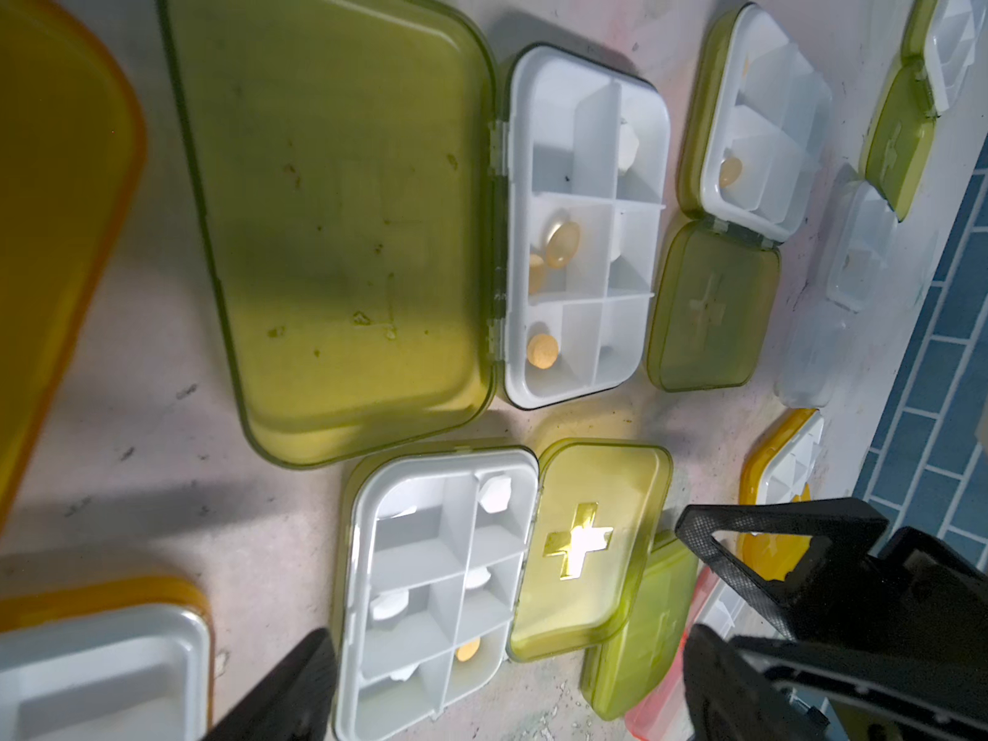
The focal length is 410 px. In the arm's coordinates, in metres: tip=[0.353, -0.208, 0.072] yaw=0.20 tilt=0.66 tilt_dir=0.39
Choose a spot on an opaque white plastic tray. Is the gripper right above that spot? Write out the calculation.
Opaque white plastic tray: at (573, 101)
Spot straight below the gripper: (412, 518)
Offset right in the picture ≈ 0.054 m
Offset up in the picture ≈ 0.114 m
Picture right, in the arm's axes = (cos(yaw), sin(yaw)) = (cos(0.20), sin(0.20)) = (0.980, 0.199)
Picture up, in the arm's axes = (-sin(yaw), cos(yaw)) = (-0.199, 0.980)
Move = offset right × picture right + offset up × picture up = 0.054 × (0.980, 0.199) + 0.114 × (-0.199, 0.980) = (0.030, 0.122) m
Goal = tip + move = (0.353, -0.208) + (0.030, 0.122) = (0.383, -0.086) m
Distance to move = √(0.030² + 0.122²) = 0.126 m
Lined up (within 0.02 m)? 0.126 ≥ 0.02, so no
